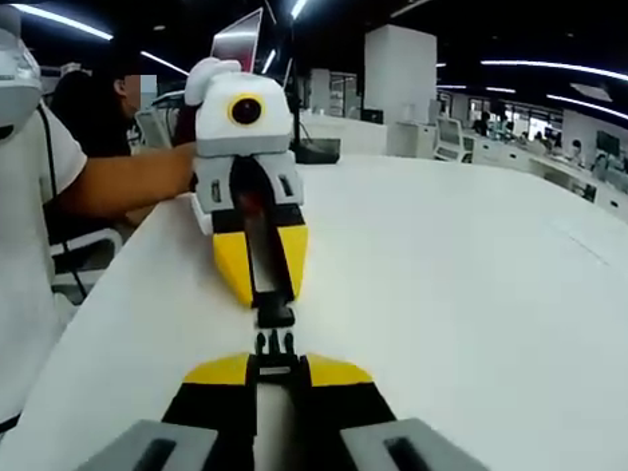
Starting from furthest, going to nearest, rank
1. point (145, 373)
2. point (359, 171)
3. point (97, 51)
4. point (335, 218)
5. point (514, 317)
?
point (97, 51), point (359, 171), point (335, 218), point (514, 317), point (145, 373)

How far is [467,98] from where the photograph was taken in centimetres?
465.7

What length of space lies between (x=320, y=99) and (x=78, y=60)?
16.449ft

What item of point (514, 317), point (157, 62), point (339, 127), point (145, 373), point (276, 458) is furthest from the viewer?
point (157, 62)

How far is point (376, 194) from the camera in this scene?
38.0 cm

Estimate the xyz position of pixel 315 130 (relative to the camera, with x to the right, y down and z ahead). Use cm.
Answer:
(2.2, -76.9, 199.4)

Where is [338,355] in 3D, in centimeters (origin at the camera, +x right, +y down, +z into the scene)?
(1.3, 6.0, 13.4)

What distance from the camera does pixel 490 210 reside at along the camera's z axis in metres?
0.355

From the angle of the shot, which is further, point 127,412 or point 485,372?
point 485,372

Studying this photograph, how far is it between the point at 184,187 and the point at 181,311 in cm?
22.4

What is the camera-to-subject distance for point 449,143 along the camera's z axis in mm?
2840

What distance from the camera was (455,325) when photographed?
153 mm

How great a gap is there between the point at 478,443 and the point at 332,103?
6037 millimetres

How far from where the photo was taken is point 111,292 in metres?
0.159

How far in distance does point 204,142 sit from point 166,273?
0.341 feet

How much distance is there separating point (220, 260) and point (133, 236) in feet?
0.457

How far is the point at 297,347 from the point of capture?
138mm

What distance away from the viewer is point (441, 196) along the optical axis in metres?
0.400

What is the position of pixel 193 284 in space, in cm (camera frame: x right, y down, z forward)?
(-8.1, 3.4, 18.0)

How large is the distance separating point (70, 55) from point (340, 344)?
6136 mm

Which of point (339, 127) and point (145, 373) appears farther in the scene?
point (339, 127)

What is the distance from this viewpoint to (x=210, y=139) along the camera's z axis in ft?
0.651

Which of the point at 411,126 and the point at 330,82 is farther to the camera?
the point at 330,82
